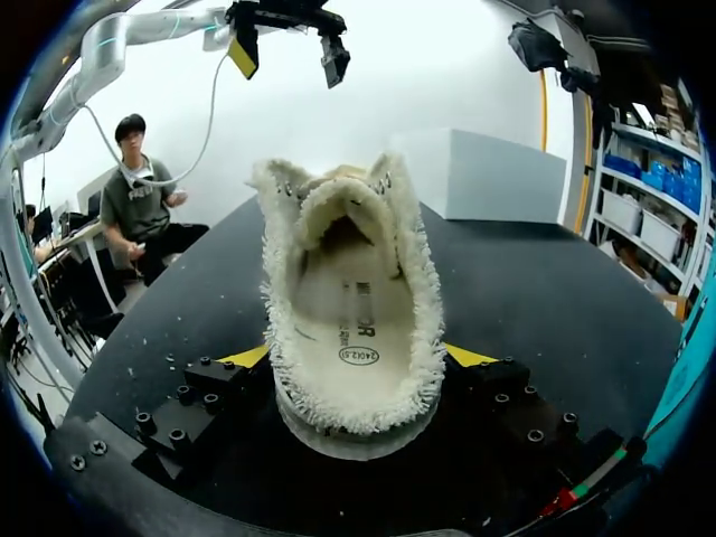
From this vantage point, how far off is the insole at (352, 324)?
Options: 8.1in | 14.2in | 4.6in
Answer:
4.6in
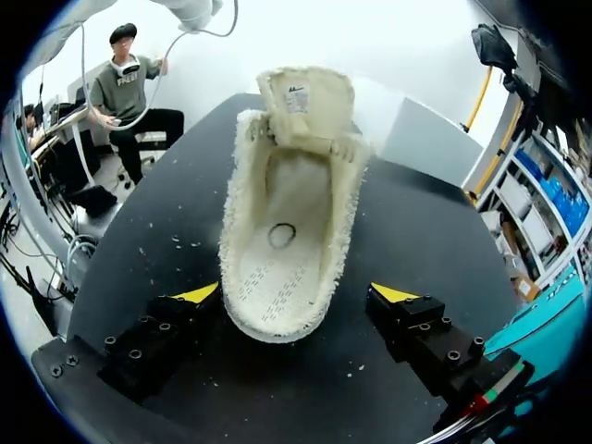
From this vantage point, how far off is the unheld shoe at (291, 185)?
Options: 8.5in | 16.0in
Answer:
8.5in
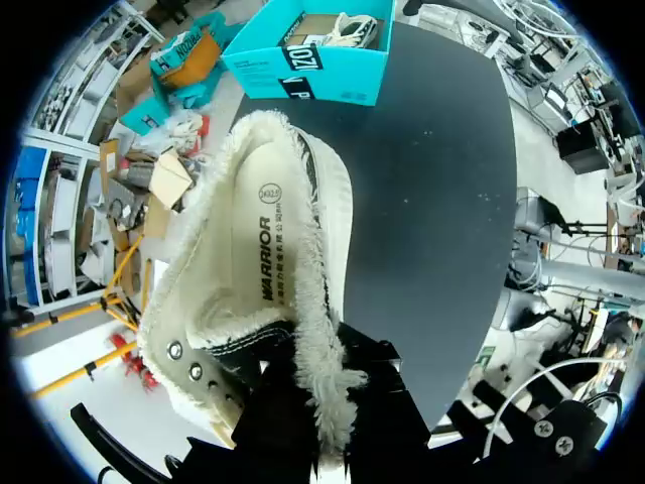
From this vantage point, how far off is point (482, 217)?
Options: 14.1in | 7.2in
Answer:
14.1in
